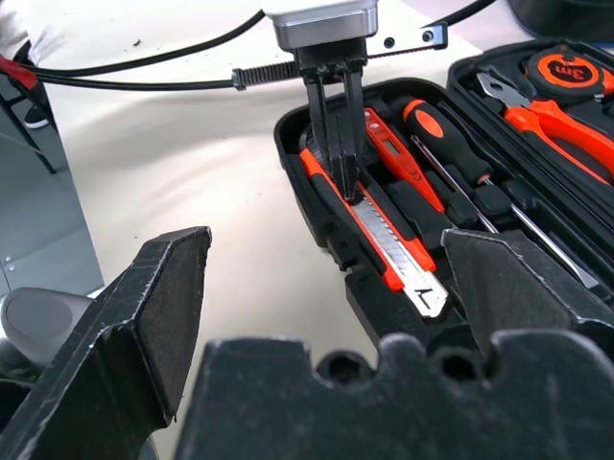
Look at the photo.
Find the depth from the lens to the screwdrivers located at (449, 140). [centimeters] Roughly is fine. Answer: Close to 26 cm.
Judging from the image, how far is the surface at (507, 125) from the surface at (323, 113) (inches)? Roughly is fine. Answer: Approximately 5 in.
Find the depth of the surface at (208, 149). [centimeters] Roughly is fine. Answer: About 29 cm.
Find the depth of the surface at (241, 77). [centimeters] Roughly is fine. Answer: The surface at (241, 77) sits about 26 cm away.
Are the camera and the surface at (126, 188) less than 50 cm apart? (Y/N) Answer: Y
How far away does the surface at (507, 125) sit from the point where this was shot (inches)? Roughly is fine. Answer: Roughly 10 in from the viewpoint.
